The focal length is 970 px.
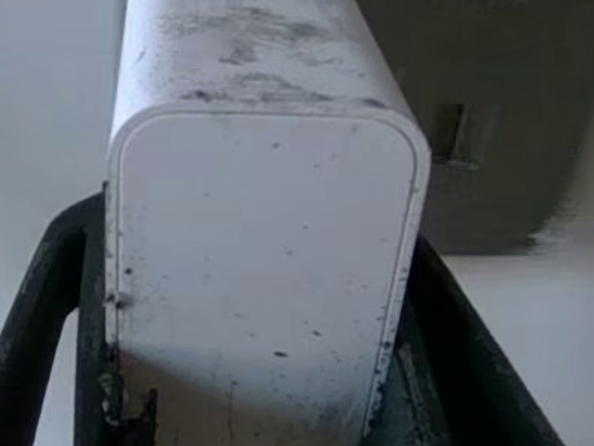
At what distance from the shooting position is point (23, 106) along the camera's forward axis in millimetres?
177

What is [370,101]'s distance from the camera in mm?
90

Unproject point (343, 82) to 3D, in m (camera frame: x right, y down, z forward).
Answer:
(0.004, -0.013, 0.093)

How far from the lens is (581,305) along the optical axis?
0.730ft

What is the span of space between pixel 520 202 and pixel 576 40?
0.033 meters

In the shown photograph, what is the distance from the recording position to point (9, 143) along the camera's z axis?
0.181 m

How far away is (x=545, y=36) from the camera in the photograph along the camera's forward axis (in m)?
0.177

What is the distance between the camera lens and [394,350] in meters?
0.102

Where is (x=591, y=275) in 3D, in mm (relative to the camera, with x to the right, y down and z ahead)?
(62, 12, 218)

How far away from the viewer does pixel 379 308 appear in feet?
0.324

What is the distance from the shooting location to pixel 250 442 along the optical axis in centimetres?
10.7

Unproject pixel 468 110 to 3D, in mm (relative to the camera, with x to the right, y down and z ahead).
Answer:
(30, -20, 183)

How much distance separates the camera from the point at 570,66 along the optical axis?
181 mm

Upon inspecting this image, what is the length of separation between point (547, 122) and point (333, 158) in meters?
0.106
